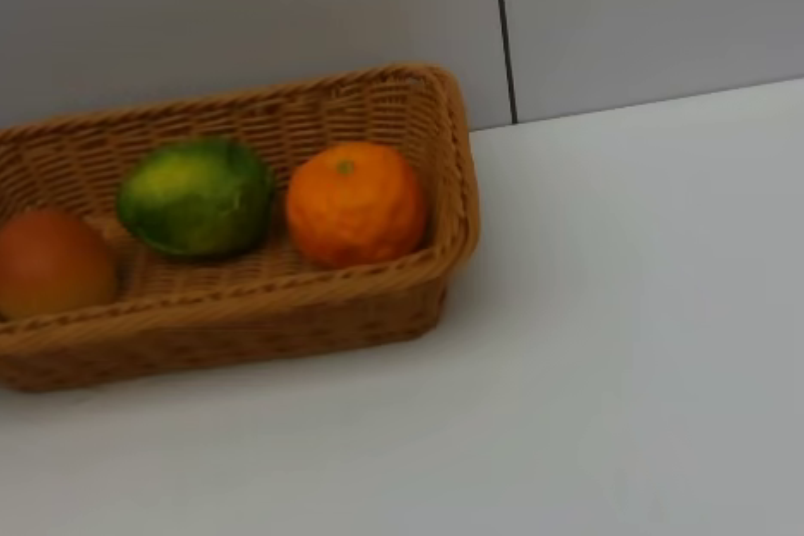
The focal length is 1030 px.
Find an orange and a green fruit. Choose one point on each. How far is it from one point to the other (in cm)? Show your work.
Orange: pixel (354, 205), depth ≈ 56.0 cm
Green fruit: pixel (194, 194), depth ≈ 56.4 cm
Gap across the image ≈ 8.7 cm
Depth gap = 56.4 - 56.0 = 0.4 cm
Total distance = √(gap across the image² + depth gap²) = √(8.7² + 0.4²) = 8.7 cm
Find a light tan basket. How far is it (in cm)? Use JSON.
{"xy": [198, 327], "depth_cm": 51.3}
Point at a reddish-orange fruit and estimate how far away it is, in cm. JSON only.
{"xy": [48, 261], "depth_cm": 54.0}
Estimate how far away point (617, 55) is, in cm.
67.0
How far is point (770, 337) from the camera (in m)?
0.526
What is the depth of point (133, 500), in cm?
50.4
